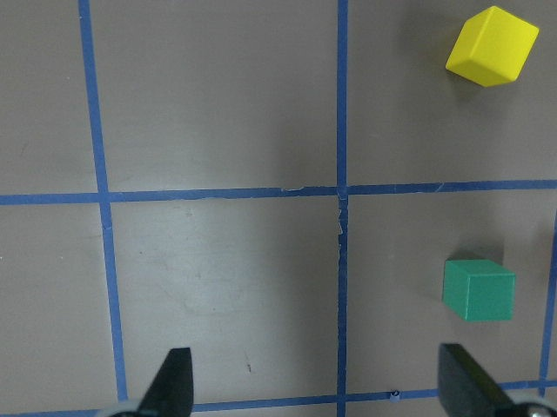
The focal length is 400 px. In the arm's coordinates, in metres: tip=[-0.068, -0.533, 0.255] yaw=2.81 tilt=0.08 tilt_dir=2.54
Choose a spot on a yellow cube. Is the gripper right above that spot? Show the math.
Yellow cube: pixel (493, 43)
Spot straight below the gripper: (275, 231)
Offset right in the picture ≈ 0.194 m
Offset up in the picture ≈ 0.171 m
Picture right, in the arm's axes = (cos(yaw), sin(yaw)) = (cos(2.81), sin(2.81)) = (-0.946, 0.326)
Picture up, in the arm's axes = (-sin(yaw), cos(yaw)) = (-0.326, -0.946)
Move = offset right × picture right + offset up × picture up = 0.194 × (-0.946, 0.326) + 0.171 × (-0.326, -0.946) = (-0.239, -0.099) m
Goal = tip + move = (-0.068, -0.533) + (-0.239, -0.099) = (-0.307, -0.632) m
Length of the move = √((-0.239)² + (-0.099)²) = 0.259 m
Lined up (within 0.02 m)? 0.259 ≥ 0.02, so no
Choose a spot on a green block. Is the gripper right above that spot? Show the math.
Green block: pixel (479, 288)
Spot straight below the gripper: (275, 231)
Offset right in the picture ≈ 0.196 m
Offset up in the picture ≈ -0.055 m
Picture right, in the arm's axes = (cos(yaw), sin(yaw)) = (cos(2.81), sin(2.81)) = (-0.946, 0.326)
Picture up, in the arm's axes = (-sin(yaw), cos(yaw)) = (-0.326, -0.946)
Move = offset right × picture right + offset up × picture up = 0.196 × (-0.946, 0.326) + (-0.055) × (-0.326, -0.946) = (-0.167, 0.116) m
Goal = tip + move = (-0.068, -0.533) + (-0.167, 0.116) = (-0.235, -0.417) m
Length of the move = √((-0.167)² + 0.116²) = 0.203 m
Lined up (within 0.02 m)? 0.203 ≥ 0.02, so no
